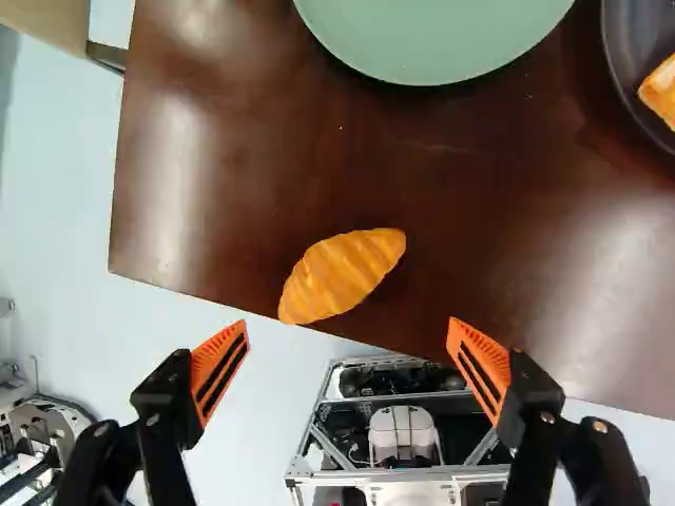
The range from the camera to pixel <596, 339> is 9.3 inches.
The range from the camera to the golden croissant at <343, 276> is 8.6 inches.
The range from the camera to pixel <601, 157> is 8.6 inches.
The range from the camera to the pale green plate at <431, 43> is 8.6 inches.
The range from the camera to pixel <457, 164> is 9.2 inches.
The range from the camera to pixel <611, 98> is 8.3 inches.
